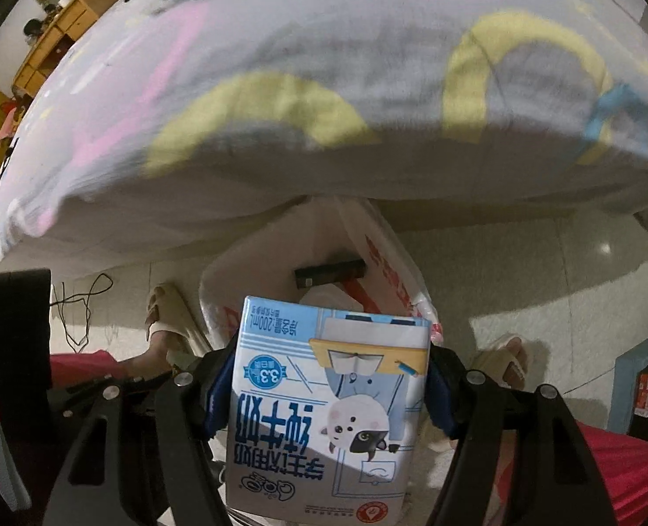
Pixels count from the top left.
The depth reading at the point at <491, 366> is 386 millimeters.
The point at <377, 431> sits 73 millimeters from the camera.
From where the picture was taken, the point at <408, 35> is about 63 millimeters away.
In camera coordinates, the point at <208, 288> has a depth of 305 millimeters.
